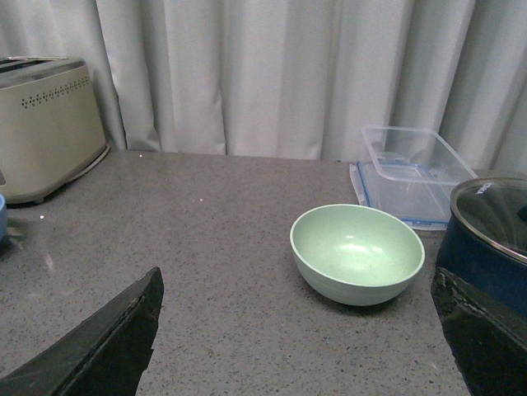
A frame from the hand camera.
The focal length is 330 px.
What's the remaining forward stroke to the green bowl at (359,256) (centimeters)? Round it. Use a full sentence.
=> Only counting the approach direction, the green bowl at (359,256) is forward of the fingertip plane by 23 cm.
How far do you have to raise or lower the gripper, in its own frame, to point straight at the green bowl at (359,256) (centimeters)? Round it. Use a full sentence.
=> In the gripper's own frame, the vertical correction needed to align with the green bowl at (359,256) is 18 cm down.
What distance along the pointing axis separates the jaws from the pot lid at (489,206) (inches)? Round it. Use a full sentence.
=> In the gripper's forward direction, the gap from the tips to the pot lid at (489,206) measures 9 in.
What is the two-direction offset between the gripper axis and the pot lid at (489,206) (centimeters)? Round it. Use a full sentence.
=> The in-plane displacement from the gripper axis to the pot lid at (489,206) amounts to 24 cm right and 12 cm down.
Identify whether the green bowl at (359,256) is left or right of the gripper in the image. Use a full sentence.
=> To grasp the green bowl at (359,256), the jaws have to slide right.
